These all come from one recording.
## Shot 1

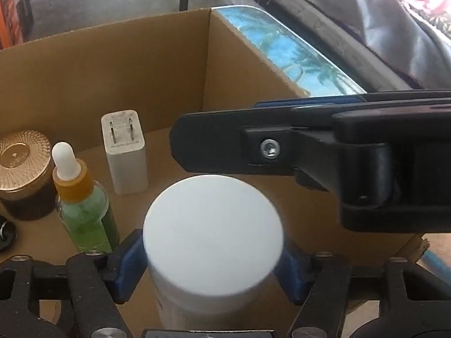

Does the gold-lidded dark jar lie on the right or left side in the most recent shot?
Left
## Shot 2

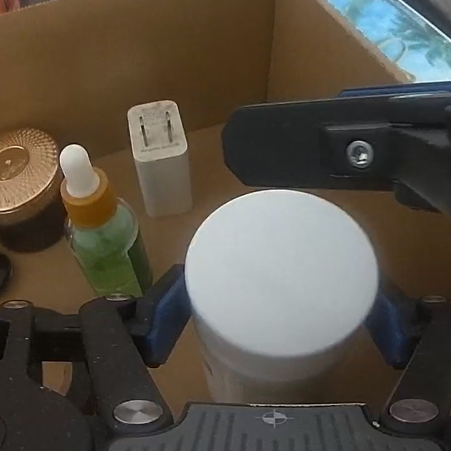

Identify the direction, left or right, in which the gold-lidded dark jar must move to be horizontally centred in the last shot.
Right
